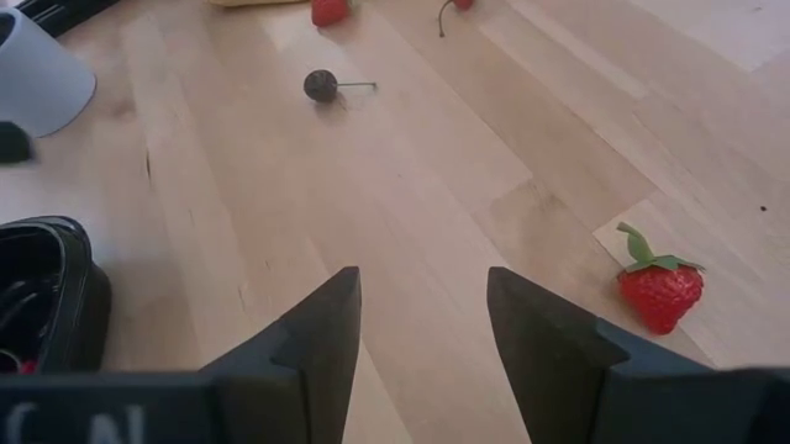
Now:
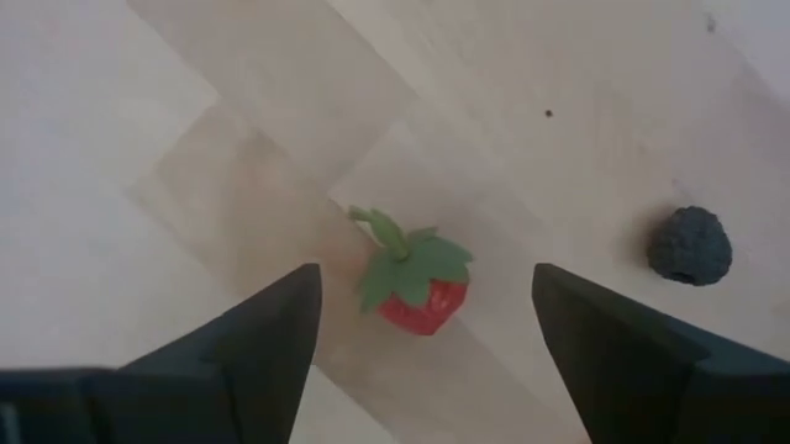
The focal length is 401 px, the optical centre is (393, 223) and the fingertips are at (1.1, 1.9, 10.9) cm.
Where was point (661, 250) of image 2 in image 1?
out of view
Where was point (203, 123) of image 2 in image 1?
[521, 187]
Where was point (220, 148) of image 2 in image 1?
[529, 200]
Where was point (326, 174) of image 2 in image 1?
[593, 222]
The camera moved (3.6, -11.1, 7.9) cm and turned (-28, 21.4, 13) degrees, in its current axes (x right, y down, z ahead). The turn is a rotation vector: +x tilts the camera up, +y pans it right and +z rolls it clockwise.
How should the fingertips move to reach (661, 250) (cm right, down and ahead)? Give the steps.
Match in image 1: out of view, so can't triangulate
Estimated depth ≈ 14.4 cm
Right of the camera = (x - centre x) · depth / focal length = (661 - 393) · 14.4 / 401 = 9.6 cm
Down from the camera = (y - centre y) · depth / focal length = (250 - 223) · 14.4 / 401 = 1.0 cm
Offset = (right, down, depth) - fingertips = (9.6, 1.0, 14.4) - (1.1, 1.9, 10.9) = (8.5, -0.9, 3.5) cm
Is that point where the fingertips would close? no
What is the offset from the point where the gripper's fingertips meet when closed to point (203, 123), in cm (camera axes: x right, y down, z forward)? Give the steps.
Match in image 1: (521, 187)
Lens distortion: small
Corrected for the turn = (521, 187) rotated by (28, -21.4, -13) degrees = (337, -48)
Disparity in y = -48 - 123 = -171 px
Pixels from centre = -48 - 223 = -271 px
Depth = (focal length · move down - pixels from centre · move ahead) / disparity = (401 · (-11.1) - (-271) · 7.9) / (-171) = (-4451.1 - (-2140.9)) / (-171) = -2310.2 / (-171) = 13.5 cm
Right of the camera = (x - centre x) · depth / focal length = (203 - 393) · 13.5 / 401 = -6.4 cm
Down from the camera = (y - centre y) · depth / focal length = (123 - 223) · 13.5 / 401 = -3.4 cm
Offset = (right, down, depth) - fingertips = (-6.4, -3.4, 13.5) - (1.1, 1.9, 10.9) = (-7.5, -5.3, 2.6) cm
Is that point where the fingertips would close? no
